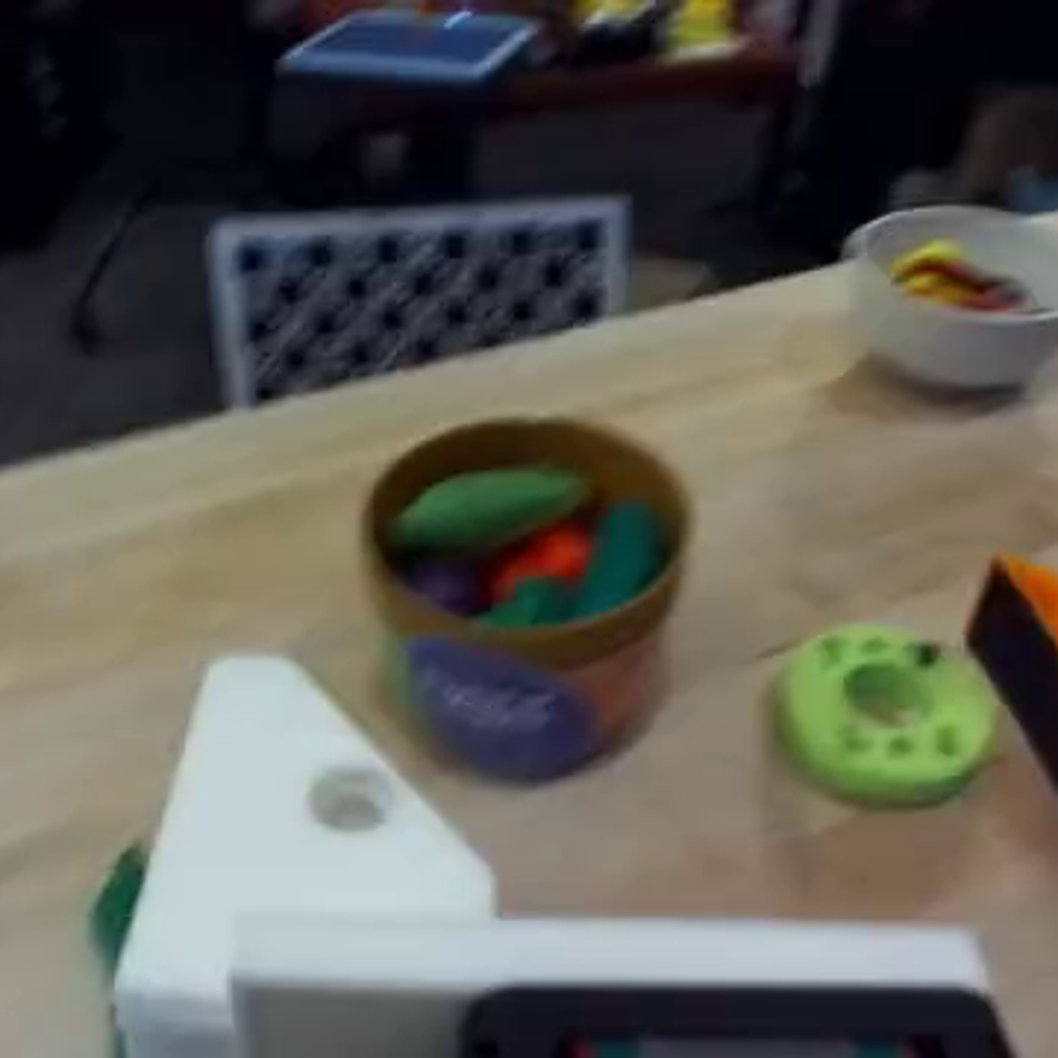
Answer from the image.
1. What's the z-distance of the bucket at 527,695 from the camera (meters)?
0.412 m
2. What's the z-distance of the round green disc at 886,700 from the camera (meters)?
0.483 m
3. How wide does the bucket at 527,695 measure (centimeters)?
11.7 cm
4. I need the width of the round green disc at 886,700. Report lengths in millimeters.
86 mm
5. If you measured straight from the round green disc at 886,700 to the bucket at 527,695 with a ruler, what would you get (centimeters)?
18.0 cm
